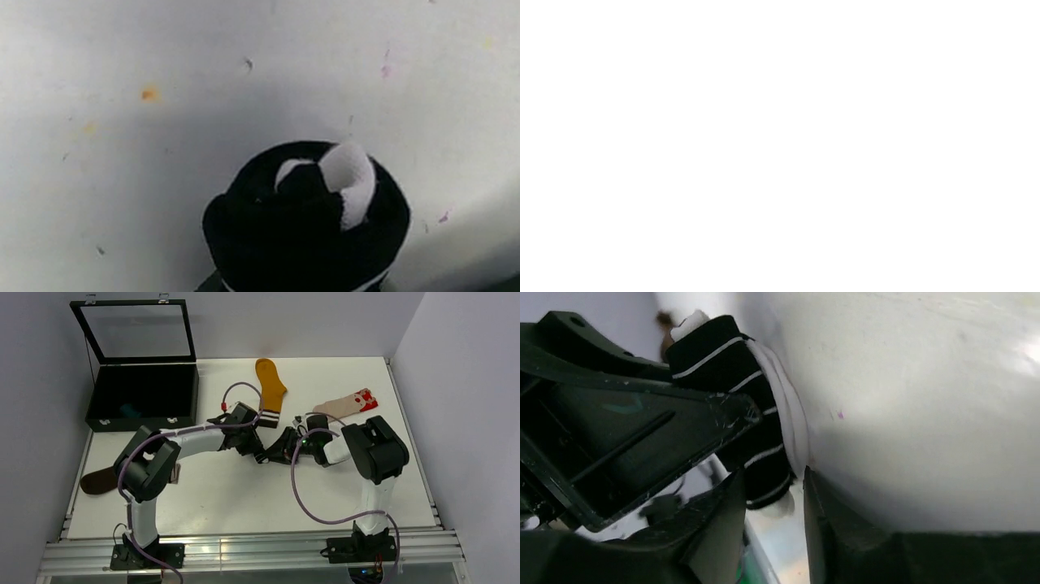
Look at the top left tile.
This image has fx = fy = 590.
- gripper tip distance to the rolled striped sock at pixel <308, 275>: 0.043 metres.
